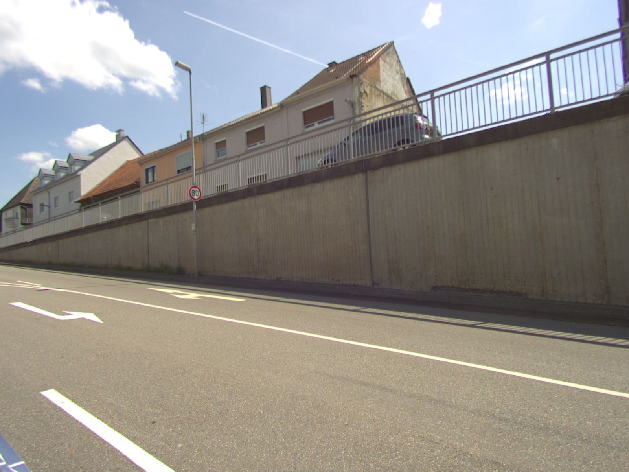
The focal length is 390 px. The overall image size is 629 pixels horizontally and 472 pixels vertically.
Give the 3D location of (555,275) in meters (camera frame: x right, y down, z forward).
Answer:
(4.82, 0.77, 8.10)

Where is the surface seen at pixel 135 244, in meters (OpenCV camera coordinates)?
(-8.87, 0.43, 18.94)

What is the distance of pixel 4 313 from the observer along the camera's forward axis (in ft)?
27.1

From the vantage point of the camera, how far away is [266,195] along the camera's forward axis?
13.2 meters

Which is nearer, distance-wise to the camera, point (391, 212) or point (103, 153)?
point (391, 212)

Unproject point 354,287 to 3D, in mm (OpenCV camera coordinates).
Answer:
(1082, 1376, 10907)

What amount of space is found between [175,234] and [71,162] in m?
32.3

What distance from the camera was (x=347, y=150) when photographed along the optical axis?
12.0m

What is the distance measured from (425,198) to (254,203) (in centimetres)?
616

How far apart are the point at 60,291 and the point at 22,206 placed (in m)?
48.2

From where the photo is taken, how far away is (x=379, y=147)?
11.5 m

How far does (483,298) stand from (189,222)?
1168 centimetres

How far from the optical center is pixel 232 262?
14308 millimetres

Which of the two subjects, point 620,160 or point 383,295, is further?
point 383,295

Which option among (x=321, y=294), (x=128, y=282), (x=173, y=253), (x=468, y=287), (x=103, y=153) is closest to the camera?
(x=468, y=287)

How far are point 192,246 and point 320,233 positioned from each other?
667 cm

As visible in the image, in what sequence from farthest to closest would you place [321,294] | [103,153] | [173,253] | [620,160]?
1. [103,153]
2. [173,253]
3. [321,294]
4. [620,160]

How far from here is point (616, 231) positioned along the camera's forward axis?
754cm

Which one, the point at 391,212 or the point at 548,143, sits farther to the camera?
the point at 391,212

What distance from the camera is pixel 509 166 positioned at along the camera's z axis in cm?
866

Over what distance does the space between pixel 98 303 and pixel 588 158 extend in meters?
11.2

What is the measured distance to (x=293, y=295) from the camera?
34.0 ft

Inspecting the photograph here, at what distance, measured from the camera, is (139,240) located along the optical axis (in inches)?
733
